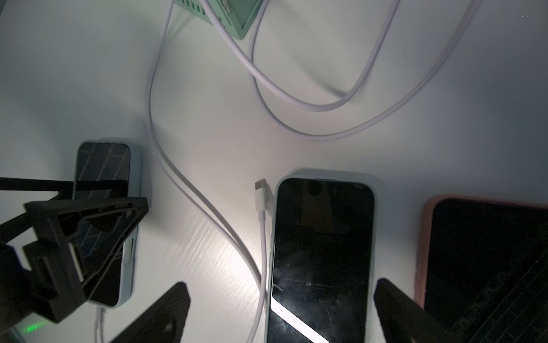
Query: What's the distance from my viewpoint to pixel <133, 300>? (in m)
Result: I'd estimate 0.19 meters.
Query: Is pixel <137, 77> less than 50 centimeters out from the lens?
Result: yes
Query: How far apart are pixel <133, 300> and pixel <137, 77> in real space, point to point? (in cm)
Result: It comes to 21 centimeters.
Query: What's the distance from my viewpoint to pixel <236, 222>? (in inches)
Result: 7 inches from the camera.
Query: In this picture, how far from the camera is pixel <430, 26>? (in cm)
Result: About 14 centimeters.
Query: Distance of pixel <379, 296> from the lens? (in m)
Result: I'd say 0.09 meters.
